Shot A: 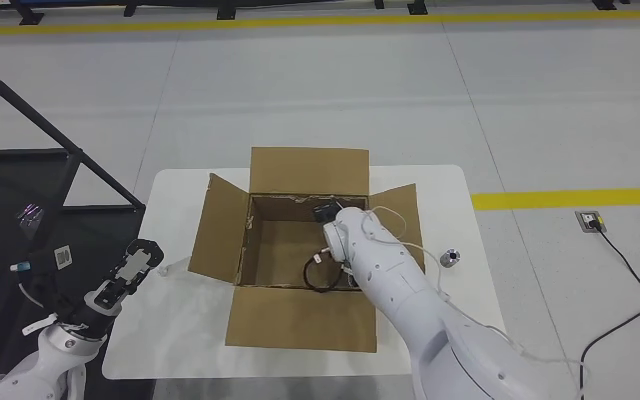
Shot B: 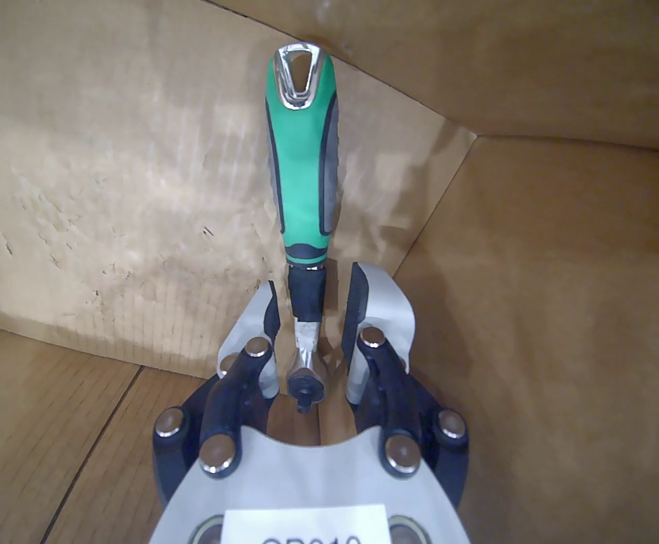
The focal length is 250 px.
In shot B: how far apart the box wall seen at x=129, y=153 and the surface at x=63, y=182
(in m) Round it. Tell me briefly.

roughly 0.04 m

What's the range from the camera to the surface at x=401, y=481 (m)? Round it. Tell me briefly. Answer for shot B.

About 0.05 m.

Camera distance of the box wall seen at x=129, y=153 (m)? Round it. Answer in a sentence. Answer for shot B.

It's about 0.12 m away.

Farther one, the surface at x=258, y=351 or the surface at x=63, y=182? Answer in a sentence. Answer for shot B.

The surface at x=63, y=182 is more distant.

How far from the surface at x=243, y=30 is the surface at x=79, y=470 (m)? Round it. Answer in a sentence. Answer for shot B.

That's roughly 0.24 m.

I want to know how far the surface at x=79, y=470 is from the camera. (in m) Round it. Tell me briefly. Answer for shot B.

Roughly 0.13 m.

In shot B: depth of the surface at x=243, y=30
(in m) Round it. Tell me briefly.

Around 0.10 m.

